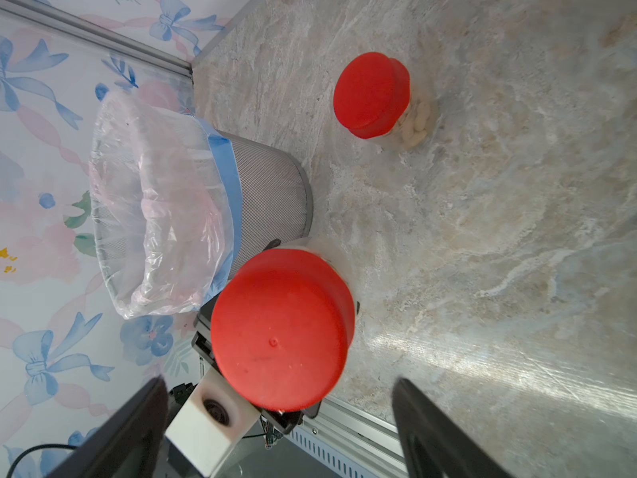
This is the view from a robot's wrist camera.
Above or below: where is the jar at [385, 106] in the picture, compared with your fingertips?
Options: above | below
above

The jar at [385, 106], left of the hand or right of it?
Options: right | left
right

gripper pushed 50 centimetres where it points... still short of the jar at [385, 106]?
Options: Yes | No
No

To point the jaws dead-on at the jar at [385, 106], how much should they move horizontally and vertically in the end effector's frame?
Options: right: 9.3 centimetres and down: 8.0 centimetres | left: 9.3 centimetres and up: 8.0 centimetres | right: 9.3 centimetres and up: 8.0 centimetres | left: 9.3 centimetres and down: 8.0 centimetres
right: 9.3 centimetres and up: 8.0 centimetres

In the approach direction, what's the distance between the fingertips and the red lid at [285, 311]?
2.5 centimetres

